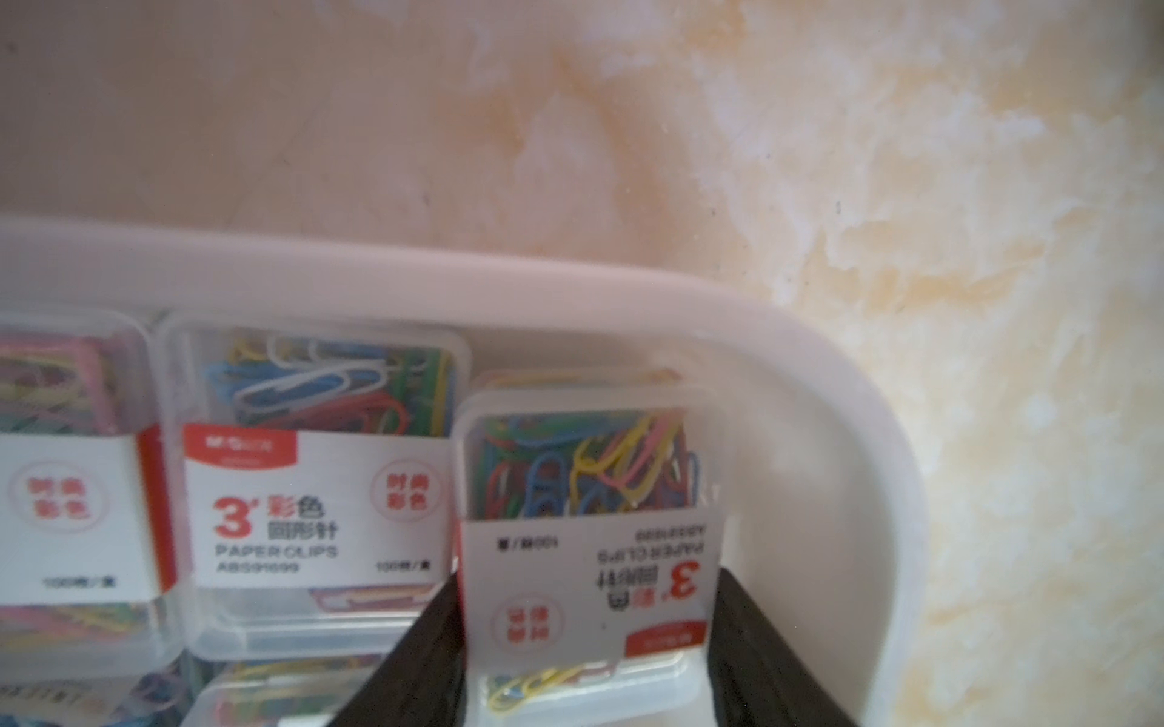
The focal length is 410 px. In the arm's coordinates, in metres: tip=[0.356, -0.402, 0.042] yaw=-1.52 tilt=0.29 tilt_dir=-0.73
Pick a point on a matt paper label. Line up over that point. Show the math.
Matt paper label: at (586, 567)
Going straight down, the gripper lands at: (588, 590)
Gap right in the image ~ -0.004 m
Gap up in the image ~ 0.019 m
Image right, in the arm's axes = (cos(yaw), sin(yaw)) = (cos(-1.52), sin(-1.52)) = (0.051, -0.999)
Image up, in the arm's axes = (-sin(yaw), cos(yaw)) = (0.999, 0.051)
Move = gap right * image right + gap up * image up = -0.004 * (0.051, -0.999) + 0.019 * (0.999, 0.051) = (0.019, 0.005) m
New position = tip + move = (0.356, -0.402) + (0.019, 0.005) = (0.375, -0.397) m
Length of the move = sqrt(0.019**2 + 0.005**2) = 0.01965 m
Lined up to begin with (within 0.02 m)? 0.01965 < 0.02, so yes
